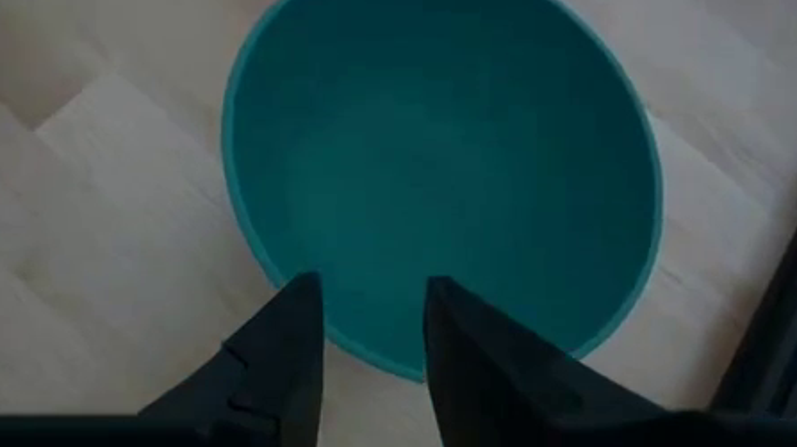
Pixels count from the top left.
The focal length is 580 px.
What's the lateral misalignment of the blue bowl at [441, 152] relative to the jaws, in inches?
1.7 in to the right
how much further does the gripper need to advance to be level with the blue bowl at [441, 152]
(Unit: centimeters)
14.7 cm
